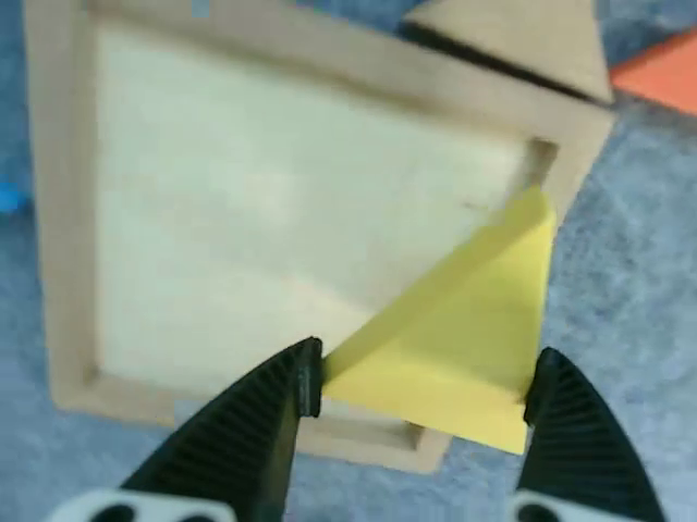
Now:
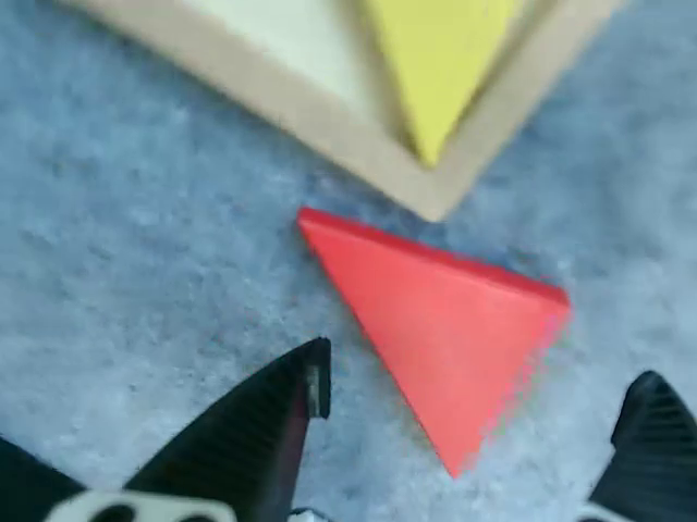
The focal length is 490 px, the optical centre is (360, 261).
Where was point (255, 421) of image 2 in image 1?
on the gripper
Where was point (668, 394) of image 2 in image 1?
on the gripper
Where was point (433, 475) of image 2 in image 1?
out of view
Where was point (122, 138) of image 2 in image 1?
hidden
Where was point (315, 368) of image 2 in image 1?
on the gripper
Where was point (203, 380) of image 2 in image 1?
out of view
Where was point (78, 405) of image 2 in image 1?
out of view
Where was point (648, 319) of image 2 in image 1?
hidden
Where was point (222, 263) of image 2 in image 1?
[325, 507]
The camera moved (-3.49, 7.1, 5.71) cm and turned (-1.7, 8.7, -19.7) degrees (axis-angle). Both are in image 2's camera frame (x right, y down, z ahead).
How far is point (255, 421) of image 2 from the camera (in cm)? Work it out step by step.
Same point in image 1: it moves with the camera, so can't triangulate
Estimated depth ≈ 9.3 cm
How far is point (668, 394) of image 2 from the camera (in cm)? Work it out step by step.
Same point in image 1: it moves with the camera, so can't triangulate
Estimated depth ≈ 9.9 cm
